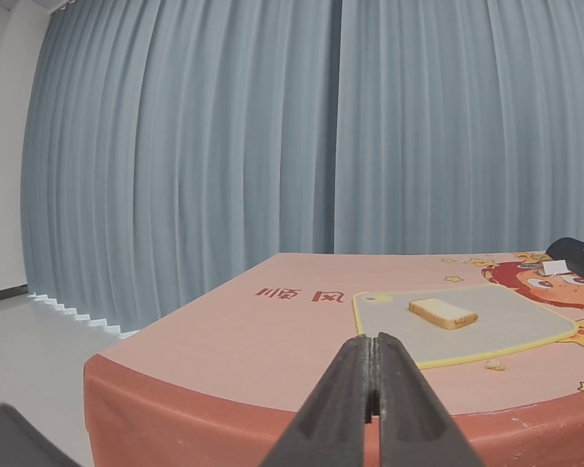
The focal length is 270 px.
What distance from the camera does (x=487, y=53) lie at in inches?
35.31

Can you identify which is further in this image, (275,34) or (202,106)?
(202,106)

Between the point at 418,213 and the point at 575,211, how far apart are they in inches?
34.50

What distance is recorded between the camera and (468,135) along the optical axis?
980 millimetres

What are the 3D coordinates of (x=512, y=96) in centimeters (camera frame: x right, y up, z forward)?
(103.2, 66.0, 88.9)

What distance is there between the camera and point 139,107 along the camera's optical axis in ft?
4.937

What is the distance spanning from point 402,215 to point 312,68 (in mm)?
835

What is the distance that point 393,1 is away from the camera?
0.997 m

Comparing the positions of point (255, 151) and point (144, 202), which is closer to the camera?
point (255, 151)

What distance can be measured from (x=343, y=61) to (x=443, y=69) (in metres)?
0.490

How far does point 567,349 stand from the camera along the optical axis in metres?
0.165

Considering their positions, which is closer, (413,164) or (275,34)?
(413,164)

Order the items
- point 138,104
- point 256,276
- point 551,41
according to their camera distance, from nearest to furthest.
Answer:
1. point 256,276
2. point 551,41
3. point 138,104

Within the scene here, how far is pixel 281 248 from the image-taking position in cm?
131.3

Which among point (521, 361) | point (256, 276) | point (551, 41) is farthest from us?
point (551, 41)

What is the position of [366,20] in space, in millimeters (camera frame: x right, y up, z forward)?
(321, 1074, 1061)

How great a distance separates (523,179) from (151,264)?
2.072m

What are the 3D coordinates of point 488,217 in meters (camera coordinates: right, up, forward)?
(0.890, 0.057, 1.005)

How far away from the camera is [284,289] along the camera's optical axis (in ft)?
1.528

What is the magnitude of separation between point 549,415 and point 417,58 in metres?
1.383

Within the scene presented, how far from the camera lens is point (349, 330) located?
30.2cm

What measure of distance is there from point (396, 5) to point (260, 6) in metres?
0.747

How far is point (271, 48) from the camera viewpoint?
1.219 m
